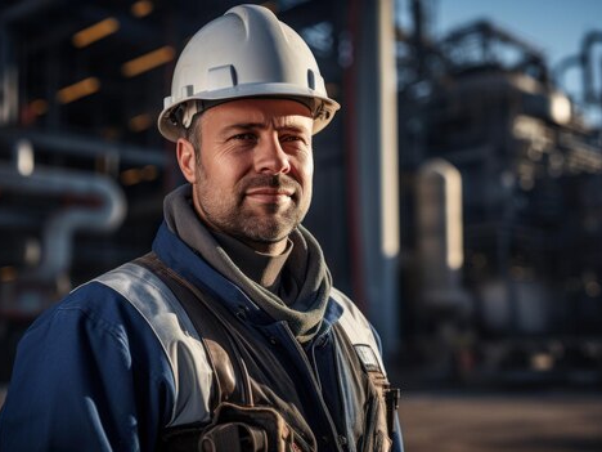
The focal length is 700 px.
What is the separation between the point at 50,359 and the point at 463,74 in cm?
3214

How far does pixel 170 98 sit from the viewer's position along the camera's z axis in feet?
6.69

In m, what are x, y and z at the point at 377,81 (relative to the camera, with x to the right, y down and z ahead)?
(1.95, -3.66, 17.76)

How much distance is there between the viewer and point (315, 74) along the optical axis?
2.03 m

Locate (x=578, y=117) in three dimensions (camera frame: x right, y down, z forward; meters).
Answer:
(14.13, -5.51, 35.53)

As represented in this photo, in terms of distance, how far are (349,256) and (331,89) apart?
15.9 feet

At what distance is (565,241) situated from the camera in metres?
28.2

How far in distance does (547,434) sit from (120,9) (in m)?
18.1

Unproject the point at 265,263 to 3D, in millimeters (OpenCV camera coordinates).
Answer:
(-95, 100, 1884)

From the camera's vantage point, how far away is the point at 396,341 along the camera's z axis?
62.5 feet

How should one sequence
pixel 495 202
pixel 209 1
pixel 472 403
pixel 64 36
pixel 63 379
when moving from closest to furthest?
pixel 63 379 → pixel 209 1 → pixel 472 403 → pixel 64 36 → pixel 495 202

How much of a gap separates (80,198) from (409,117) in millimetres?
14169

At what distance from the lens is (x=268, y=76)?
74.2 inches

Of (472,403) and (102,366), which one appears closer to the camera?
(102,366)

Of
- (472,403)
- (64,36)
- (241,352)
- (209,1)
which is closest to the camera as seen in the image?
(241,352)

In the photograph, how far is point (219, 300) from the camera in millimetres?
1748

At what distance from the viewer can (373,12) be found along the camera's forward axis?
17500 mm

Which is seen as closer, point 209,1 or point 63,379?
point 63,379

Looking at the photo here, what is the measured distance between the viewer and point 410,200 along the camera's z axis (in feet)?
91.0

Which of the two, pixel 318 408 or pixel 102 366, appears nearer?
pixel 102 366

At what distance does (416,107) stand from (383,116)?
461 inches

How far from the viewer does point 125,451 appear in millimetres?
1462

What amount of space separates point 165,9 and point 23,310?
31.1 feet
